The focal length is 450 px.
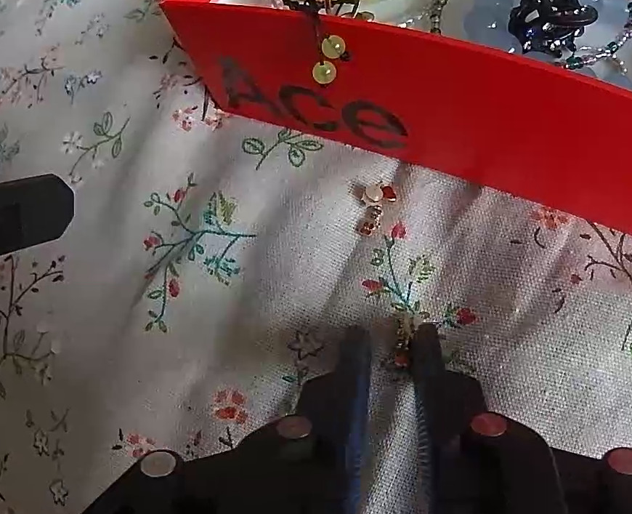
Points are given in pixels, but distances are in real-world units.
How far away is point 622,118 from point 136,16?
22.4 cm

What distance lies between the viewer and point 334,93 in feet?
0.411

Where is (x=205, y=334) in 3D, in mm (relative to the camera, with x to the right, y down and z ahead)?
(-34, 24, 133)

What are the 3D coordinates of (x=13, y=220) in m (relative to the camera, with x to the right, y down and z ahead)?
(-0.084, -0.008, 0.102)

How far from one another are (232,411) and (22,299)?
0.320 ft

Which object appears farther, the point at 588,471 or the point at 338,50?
the point at 338,50

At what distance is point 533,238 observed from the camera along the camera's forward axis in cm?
12.0

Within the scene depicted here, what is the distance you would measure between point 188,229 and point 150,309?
0.030 meters

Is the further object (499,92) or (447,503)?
(499,92)

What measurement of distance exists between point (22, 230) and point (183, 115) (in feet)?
0.269

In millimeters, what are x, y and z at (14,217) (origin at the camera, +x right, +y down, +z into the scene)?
(-84, -9, 102)

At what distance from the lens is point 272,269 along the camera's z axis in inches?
5.45

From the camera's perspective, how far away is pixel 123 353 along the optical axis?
5.23 inches

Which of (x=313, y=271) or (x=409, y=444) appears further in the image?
(x=313, y=271)

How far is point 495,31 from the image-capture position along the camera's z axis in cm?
10.2

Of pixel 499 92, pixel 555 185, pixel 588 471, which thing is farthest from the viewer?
pixel 555 185

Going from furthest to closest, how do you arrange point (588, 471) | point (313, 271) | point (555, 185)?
point (313, 271) > point (555, 185) > point (588, 471)

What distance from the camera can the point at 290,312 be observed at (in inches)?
5.22

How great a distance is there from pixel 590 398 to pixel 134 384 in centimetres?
13.3

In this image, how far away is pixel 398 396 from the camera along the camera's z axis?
11.7 centimetres

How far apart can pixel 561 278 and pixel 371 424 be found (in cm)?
6.7

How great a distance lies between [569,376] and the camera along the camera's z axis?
0.102 m

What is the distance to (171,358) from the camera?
131mm
